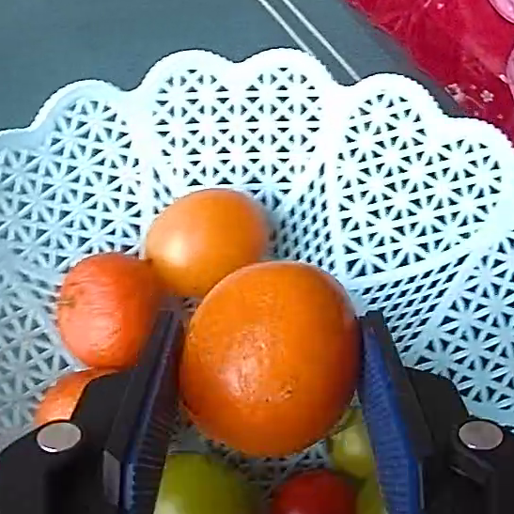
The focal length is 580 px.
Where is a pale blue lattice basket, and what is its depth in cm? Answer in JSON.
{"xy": [378, 189], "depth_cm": 21.6}
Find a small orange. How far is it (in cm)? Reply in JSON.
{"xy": [269, 366], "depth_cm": 10.3}
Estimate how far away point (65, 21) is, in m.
0.33
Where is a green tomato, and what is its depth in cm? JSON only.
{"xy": [206, 503], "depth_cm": 13.3}
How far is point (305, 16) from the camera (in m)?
0.34
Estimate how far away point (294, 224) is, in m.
0.23
